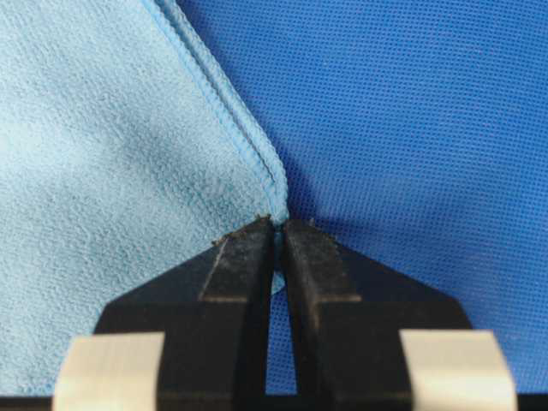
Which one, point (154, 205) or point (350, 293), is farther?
point (154, 205)

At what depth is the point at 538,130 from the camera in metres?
0.15

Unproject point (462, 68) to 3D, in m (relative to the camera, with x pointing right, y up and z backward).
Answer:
(0.054, 0.041, -0.157)

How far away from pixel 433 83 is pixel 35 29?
12.0 centimetres

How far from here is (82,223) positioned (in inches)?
6.61

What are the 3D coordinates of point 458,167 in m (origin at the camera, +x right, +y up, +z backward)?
(0.052, 0.013, -0.155)

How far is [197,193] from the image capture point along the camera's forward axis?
0.17 metres

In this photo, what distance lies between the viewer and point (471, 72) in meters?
0.16

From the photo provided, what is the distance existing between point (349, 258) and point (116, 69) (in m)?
0.10

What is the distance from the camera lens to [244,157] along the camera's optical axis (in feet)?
0.55

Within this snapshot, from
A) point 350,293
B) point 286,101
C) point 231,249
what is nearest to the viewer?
point 350,293

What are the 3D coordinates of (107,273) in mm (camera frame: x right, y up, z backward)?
(-49, -18, -167)

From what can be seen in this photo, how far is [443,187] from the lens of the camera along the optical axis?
0.15 meters

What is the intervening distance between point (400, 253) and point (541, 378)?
5.1cm

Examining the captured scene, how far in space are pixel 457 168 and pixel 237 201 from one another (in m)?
0.06

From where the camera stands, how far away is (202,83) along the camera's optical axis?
17.0 cm

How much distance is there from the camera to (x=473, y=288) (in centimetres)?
15.4

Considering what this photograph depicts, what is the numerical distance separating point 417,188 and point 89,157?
0.318 ft

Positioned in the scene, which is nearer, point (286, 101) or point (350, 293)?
point (350, 293)

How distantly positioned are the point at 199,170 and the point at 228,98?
0.94 inches

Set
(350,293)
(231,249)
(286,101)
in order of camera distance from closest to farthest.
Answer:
(350,293), (231,249), (286,101)

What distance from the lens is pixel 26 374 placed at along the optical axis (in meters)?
0.17
